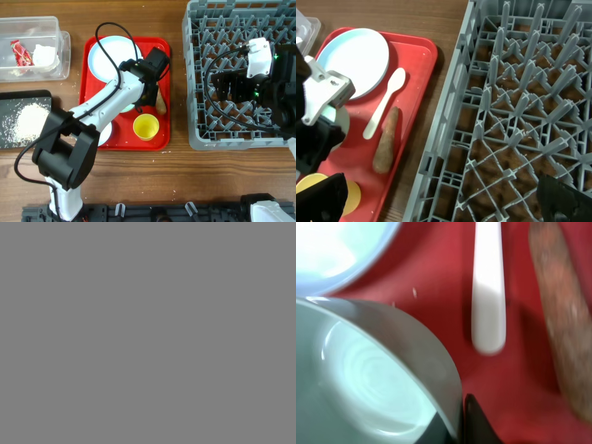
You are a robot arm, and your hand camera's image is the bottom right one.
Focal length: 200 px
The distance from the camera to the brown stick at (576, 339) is 0.101 meters.
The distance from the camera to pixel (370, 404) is 0.140 meters.
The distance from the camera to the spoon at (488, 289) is 0.120 meters.
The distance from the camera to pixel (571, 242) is 0.110 meters.
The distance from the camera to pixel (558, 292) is 0.102 meters.
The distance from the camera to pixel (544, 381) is 0.134 meters.
